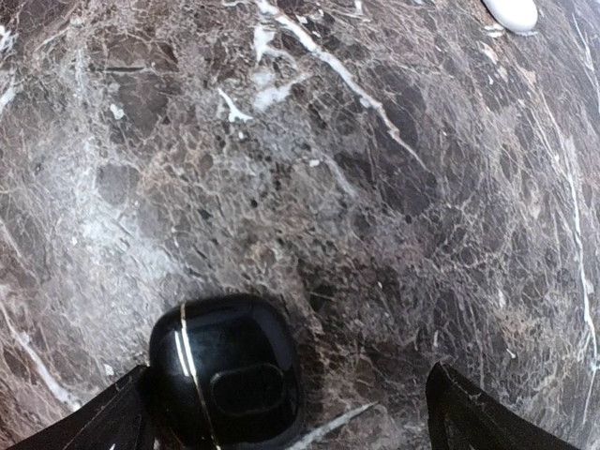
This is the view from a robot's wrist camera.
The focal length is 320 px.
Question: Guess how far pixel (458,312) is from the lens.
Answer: approx. 11.9 cm

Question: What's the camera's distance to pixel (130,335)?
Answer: approx. 9.8 cm

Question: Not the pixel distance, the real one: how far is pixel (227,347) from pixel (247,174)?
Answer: approx. 5.8 cm

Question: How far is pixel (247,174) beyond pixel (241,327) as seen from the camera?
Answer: approx. 2.3 cm

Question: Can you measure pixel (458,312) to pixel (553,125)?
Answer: approx. 13.8 cm

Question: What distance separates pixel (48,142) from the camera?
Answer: approx. 10.0 cm

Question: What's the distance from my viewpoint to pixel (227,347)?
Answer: approx. 8.6 cm

